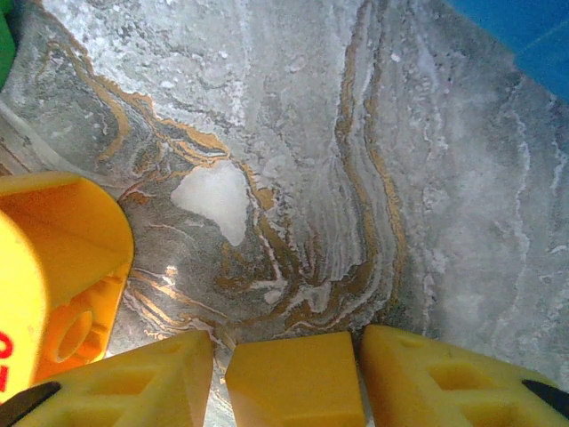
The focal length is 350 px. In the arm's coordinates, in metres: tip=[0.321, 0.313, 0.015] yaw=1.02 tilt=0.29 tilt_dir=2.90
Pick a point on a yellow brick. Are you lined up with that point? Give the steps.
Yellow brick: at (293, 391)
Where the gripper would land: (289, 345)
Offset right in the picture ≈ 0.001 m
Offset up in the picture ≈ 0.000 m
Picture right, in the arm's axes = (cos(yaw), sin(yaw)) = (cos(1.02), sin(1.02)) = (0.523, 0.852)
Picture up, in the arm's axes = (-sin(yaw), cos(yaw)) = (-0.852, 0.523)
Move = offset right × picture right + offset up × picture up = 0.001 × (0.523, 0.852) + 0.000 × (-0.852, 0.523) = (0.001, 0.001) m
New position = tip + move = (0.321, 0.313) + (0.001, 0.001) = (0.322, 0.314) m
Length of the move = √(0.001² + 0.001²) = 0.001 m
Lined up (within 0.02 m)? 0.001 < 0.02, so yes
